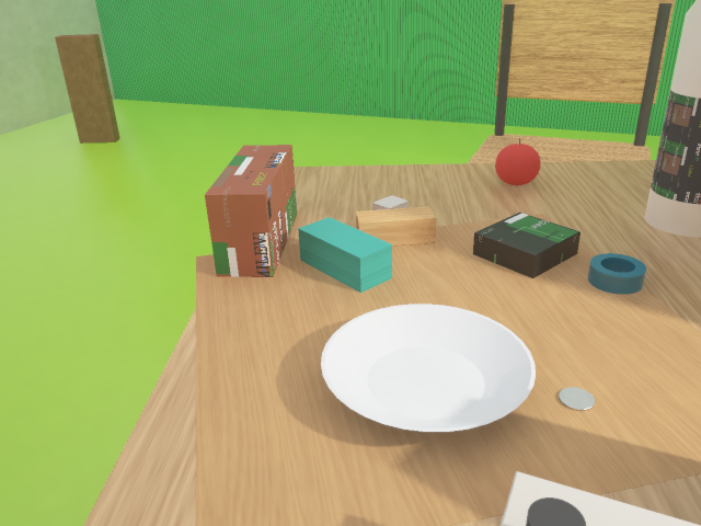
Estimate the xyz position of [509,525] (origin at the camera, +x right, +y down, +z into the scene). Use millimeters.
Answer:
(76, 125, 294)

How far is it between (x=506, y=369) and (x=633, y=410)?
0.093m

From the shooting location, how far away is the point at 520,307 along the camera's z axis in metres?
0.588

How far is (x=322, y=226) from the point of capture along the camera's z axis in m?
0.675

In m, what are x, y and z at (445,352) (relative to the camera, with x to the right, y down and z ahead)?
(0.080, 0.075, 0.521)

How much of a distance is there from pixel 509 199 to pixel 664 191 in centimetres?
18.7

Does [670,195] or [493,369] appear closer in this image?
[493,369]

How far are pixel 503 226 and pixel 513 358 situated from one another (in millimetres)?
236

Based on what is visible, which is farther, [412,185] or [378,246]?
[412,185]

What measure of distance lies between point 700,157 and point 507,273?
0.249 metres

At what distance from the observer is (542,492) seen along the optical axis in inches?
12.25

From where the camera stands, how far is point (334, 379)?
46.4 cm

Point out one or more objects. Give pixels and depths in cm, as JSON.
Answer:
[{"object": "box", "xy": [526, 244], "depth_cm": 64.4}, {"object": "block", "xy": [399, 225], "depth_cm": 70.4}, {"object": "coin", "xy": [576, 399], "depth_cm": 46.6}]

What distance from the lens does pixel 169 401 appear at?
480 millimetres

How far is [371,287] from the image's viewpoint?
0.630 meters

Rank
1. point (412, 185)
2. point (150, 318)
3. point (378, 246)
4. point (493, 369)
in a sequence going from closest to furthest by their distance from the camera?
point (493, 369) < point (378, 246) < point (412, 185) < point (150, 318)

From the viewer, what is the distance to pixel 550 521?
0.269 meters

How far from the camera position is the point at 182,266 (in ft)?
7.064
